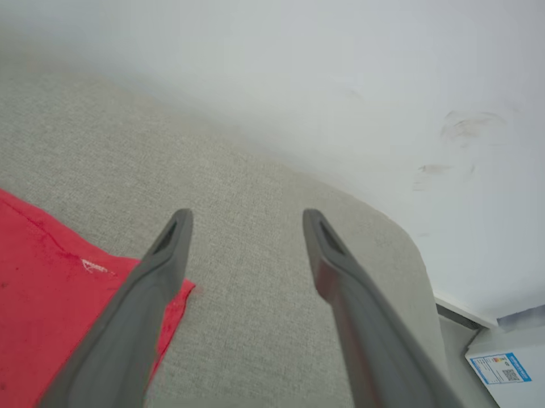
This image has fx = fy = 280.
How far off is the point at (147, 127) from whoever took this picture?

12.1 inches.

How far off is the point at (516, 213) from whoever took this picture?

21.8 inches.

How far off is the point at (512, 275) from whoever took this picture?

26.5 inches.

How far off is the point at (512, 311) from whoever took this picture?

30.1 inches.

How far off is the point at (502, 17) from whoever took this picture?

13.9 inches.

